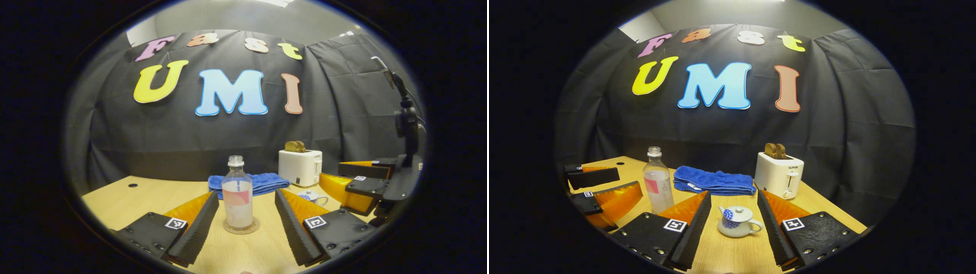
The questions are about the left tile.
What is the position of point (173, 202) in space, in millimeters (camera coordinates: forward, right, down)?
(328, -250, 256)

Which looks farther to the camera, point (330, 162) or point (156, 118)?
point (330, 162)

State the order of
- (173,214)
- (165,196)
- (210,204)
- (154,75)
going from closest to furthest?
1. (173,214)
2. (210,204)
3. (165,196)
4. (154,75)

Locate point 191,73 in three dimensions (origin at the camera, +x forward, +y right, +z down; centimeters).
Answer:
(55.6, -30.3, -43.5)

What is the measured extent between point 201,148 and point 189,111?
0.730 feet

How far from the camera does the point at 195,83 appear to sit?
1.831ft

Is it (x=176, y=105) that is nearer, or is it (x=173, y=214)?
(x=173, y=214)

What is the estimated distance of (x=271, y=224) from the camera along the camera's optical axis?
23.9 cm

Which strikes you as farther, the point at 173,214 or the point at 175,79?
the point at 175,79

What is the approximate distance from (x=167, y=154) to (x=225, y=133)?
32.1 centimetres

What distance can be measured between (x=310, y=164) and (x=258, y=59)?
2.562 feet

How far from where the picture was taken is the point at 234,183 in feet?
0.684

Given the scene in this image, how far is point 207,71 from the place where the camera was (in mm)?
570

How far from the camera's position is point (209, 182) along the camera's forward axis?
18.18 inches

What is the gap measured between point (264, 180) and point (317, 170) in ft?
0.798

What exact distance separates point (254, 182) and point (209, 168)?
23.2 centimetres

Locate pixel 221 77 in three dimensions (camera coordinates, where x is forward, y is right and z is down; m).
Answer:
(0.583, -0.124, -0.390)

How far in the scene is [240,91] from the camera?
59.9cm

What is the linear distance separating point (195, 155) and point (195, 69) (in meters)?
0.555

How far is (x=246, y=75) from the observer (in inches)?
24.10

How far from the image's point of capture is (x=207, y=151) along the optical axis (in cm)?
55.9

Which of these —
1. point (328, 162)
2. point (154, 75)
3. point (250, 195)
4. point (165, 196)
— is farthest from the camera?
point (328, 162)

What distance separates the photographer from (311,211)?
77 millimetres
